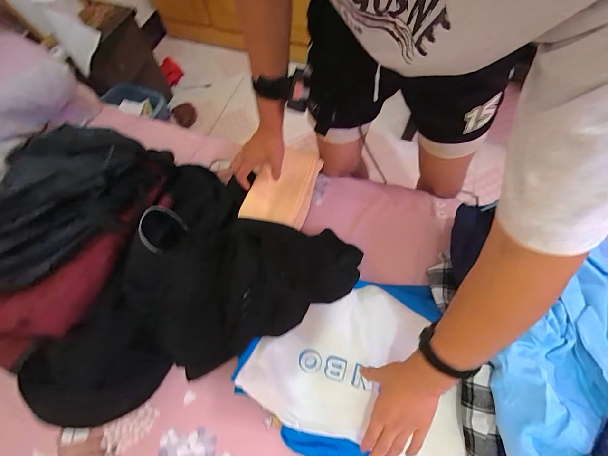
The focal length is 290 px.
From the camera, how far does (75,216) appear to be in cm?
49.8

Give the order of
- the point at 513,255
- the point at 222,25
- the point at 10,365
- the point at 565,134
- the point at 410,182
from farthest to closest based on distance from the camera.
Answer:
1. the point at 222,25
2. the point at 410,182
3. the point at 10,365
4. the point at 513,255
5. the point at 565,134

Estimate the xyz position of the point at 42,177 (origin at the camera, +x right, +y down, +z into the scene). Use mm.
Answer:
(-448, -87, 500)

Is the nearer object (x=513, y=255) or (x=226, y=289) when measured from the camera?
(x=513, y=255)

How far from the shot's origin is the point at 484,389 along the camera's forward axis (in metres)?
0.46

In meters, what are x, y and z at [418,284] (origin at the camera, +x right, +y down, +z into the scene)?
(0.239, 0.117, 0.607)

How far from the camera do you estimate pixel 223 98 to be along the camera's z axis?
4.750ft

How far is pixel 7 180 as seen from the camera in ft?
1.76

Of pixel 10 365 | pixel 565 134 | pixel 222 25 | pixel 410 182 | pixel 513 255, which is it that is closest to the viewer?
pixel 565 134

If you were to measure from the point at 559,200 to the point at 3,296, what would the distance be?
691 mm

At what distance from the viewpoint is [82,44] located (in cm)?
94.1

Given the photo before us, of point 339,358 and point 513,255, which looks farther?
point 339,358

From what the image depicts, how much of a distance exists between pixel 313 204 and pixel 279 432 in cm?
46.0

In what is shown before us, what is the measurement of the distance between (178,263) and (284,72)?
39.2 centimetres

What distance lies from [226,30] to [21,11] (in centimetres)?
77.6

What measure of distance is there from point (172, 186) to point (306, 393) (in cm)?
50.4

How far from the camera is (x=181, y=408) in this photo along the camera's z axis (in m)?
0.53

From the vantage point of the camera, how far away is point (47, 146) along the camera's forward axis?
55.2cm

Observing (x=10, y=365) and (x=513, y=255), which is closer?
(x=513, y=255)

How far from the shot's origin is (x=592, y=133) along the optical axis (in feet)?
0.59

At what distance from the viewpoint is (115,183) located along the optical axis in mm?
530

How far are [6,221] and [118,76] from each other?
80.8 cm

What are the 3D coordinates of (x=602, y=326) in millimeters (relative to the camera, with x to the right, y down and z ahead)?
(463, 152, 453)
